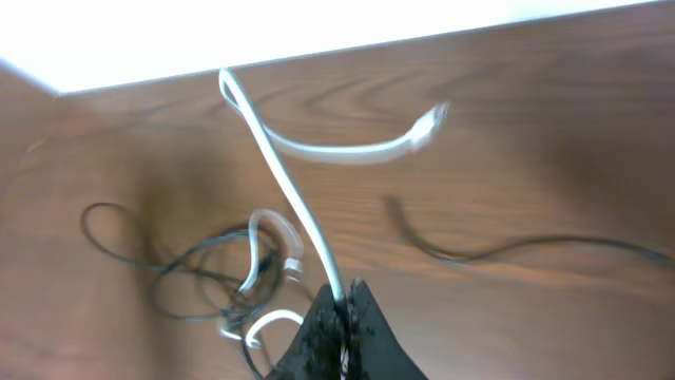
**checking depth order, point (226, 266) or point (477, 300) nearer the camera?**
point (477, 300)

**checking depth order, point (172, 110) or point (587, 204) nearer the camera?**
point (587, 204)

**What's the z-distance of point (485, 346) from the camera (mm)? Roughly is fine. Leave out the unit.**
355

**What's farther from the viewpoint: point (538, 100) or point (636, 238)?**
point (538, 100)

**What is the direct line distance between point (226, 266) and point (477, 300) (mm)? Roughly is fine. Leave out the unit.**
340

